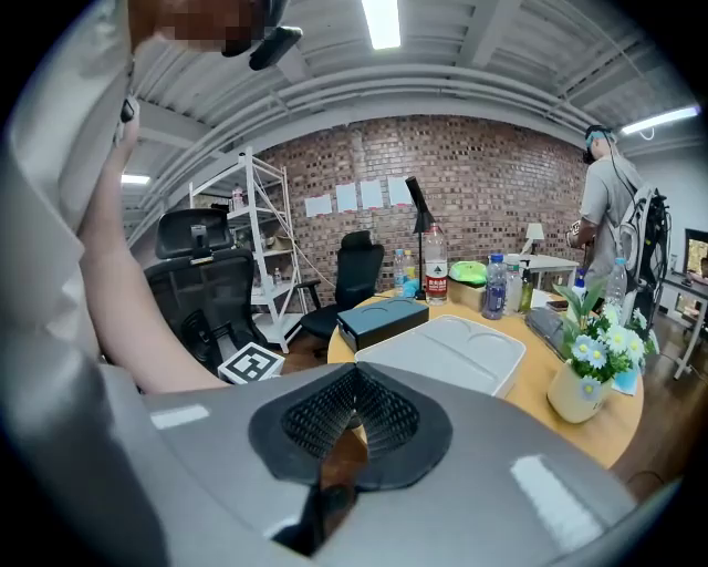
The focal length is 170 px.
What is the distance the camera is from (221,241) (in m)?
0.62

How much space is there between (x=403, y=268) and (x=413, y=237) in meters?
1.07

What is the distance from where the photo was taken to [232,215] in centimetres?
129.8

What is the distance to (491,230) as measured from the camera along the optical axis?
1.49m

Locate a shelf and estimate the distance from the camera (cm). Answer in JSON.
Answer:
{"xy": [243, 220], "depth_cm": 156.0}

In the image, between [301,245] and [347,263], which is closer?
[347,263]

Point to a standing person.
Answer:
(610, 199)

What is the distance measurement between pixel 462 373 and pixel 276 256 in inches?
84.52

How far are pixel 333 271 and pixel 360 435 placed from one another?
70.09 inches

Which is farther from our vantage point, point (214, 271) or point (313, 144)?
point (313, 144)

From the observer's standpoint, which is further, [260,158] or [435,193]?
[260,158]

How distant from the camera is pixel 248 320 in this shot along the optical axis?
828 millimetres

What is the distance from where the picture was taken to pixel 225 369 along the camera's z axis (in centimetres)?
17.2

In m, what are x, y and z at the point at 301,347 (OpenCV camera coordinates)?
(-0.596, 0.714, 1.686)

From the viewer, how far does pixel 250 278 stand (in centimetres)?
78.3

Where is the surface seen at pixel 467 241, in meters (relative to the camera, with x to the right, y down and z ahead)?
(1.192, -0.421, 1.581)

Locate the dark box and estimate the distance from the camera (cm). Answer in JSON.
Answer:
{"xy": [381, 320], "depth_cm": 43.8}

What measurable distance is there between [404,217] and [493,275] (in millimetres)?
1368

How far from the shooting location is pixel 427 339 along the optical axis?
0.30 meters

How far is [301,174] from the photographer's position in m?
1.68
